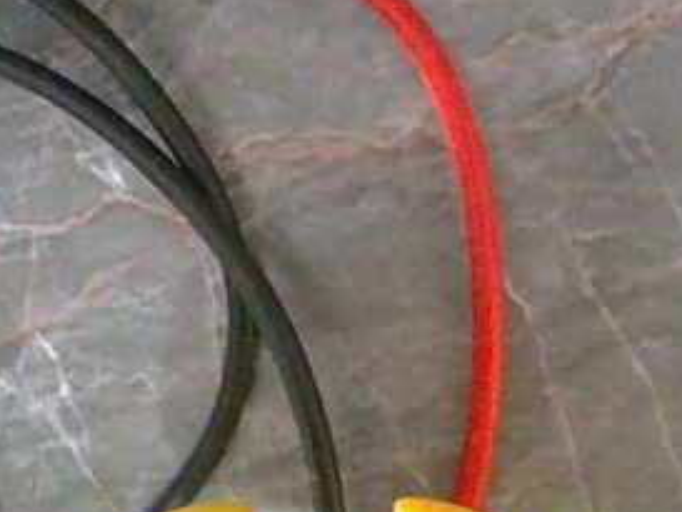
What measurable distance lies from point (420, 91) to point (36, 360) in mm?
56

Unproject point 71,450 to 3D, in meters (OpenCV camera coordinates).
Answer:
(-0.032, 0.023, 0.119)

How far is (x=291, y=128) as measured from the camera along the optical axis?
0.350 ft

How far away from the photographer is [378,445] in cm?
11.1

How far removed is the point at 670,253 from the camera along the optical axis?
10.1 centimetres

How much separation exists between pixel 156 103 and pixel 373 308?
3.3 cm

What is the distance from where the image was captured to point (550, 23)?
10.0 cm

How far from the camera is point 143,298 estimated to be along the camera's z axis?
0.11 m

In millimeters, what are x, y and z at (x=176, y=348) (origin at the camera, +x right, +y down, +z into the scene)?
(-19, 11, 114)

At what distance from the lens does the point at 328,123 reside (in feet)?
0.35

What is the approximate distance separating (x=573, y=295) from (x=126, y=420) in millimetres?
54

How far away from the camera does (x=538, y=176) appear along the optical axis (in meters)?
0.10

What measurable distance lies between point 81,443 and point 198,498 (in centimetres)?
1.6

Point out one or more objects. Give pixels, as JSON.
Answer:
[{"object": "red cable", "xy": [460, 141]}, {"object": "black cable", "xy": [141, 163]}]

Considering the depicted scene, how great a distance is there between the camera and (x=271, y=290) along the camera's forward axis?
0.353 ft
